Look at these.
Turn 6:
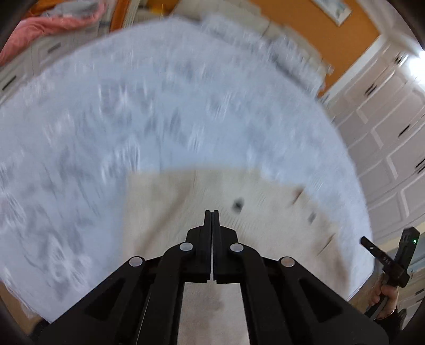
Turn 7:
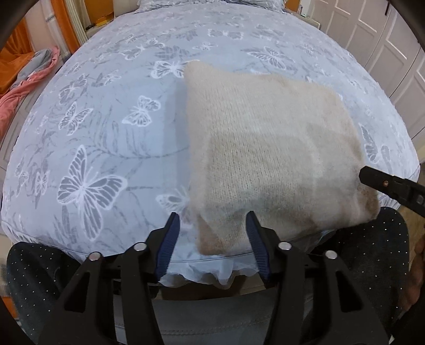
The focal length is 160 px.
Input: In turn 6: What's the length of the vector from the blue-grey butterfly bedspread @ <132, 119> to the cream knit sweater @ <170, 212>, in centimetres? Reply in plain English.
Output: The distance is about 18.9 centimeters.
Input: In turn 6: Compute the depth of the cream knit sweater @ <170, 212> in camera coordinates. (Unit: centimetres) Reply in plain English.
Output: Somewhere near 21.4 centimeters.
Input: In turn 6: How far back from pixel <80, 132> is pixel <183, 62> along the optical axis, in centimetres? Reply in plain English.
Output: Pixel <183, 62> is 26.7 centimeters farther back.
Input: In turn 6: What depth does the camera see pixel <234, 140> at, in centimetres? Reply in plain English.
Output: 36.8 centimeters or so.
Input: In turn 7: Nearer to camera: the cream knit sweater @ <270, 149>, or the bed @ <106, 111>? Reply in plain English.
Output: The cream knit sweater is in front.
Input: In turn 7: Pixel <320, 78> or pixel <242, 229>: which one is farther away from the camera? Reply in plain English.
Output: The more distant is pixel <320, 78>.
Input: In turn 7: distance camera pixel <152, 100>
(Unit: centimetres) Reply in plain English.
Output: About 27.1 centimeters.
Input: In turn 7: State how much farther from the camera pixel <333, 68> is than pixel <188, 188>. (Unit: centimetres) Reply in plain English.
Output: About 16.9 centimeters further away.
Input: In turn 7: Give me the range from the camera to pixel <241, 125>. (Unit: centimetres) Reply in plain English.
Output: It's roughly 14.8 centimeters from the lens.
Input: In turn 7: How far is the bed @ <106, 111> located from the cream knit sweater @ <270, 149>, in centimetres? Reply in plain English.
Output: About 31.1 centimeters, straight-line.
